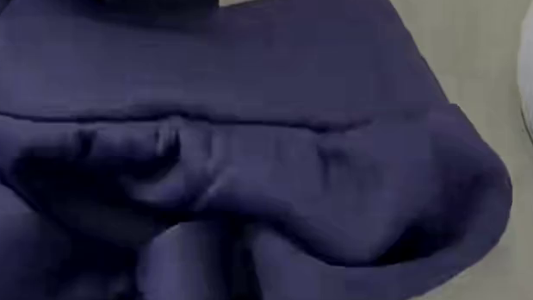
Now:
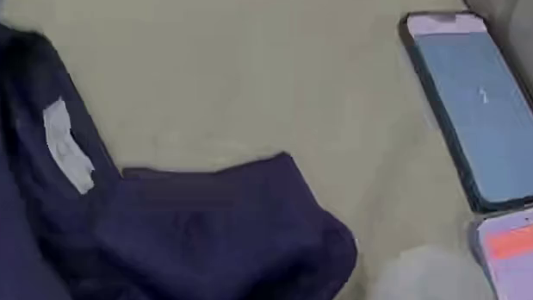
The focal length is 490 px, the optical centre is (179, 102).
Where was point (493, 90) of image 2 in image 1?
out of view
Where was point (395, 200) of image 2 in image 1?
out of view
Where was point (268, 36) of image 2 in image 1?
out of view
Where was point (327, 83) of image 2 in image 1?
out of view
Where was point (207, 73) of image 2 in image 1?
out of view
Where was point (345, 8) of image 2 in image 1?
out of view
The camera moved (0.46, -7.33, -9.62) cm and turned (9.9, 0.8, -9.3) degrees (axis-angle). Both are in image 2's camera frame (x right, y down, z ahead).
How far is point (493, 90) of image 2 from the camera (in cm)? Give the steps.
Same point in image 1: out of view, so can't triangulate
Depth ≈ 29.0 cm
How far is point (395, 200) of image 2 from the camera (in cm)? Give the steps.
Same point in image 1: out of view, so can't triangulate
Depth ≈ 25.7 cm
